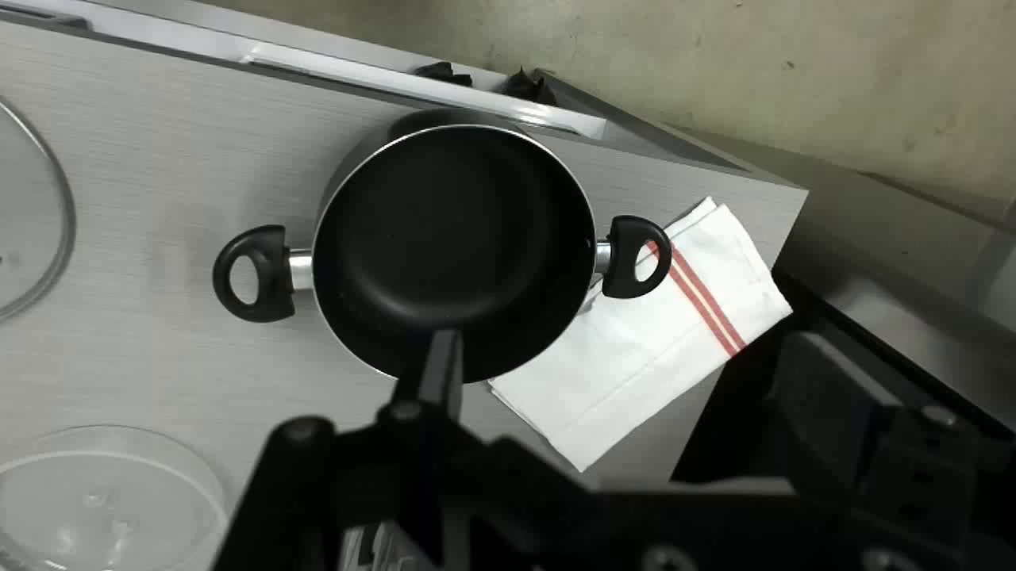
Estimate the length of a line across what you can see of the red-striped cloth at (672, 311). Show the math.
Actual size ≈ 32.9 cm
Opposite edges: (527, 422), (755, 250)
Size in the image = sqrt((755 - 527)^2 + (422 - 250)^2) = 286 px
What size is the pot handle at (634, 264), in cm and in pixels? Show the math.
Actual size ≈ 7.6 cm
Opposite edges: (634, 216), (634, 296)
Size in the image = 296 - 216 = 80 px
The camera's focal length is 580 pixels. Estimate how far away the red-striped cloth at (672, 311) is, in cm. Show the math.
Depth = focal length * actual size / size in the image = 580 * 32.9 / 286 = 66.7 cm
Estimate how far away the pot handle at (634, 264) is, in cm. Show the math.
Depth = focal length * actual size / size in the image = 580 * 7.6 / 80 = 55.1 cm
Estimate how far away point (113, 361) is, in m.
0.553
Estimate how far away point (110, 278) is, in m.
0.520
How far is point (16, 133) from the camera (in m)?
0.454
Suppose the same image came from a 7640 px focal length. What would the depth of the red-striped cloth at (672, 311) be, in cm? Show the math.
Depth = focal length * actual size / size in the image = 7640 * 32.9 / 286 = 878.9 cm
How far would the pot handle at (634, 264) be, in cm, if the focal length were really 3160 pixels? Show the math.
Depth = focal length * actual size / size in the image = 3160 * 7.6 / 80 = 300.2 cm
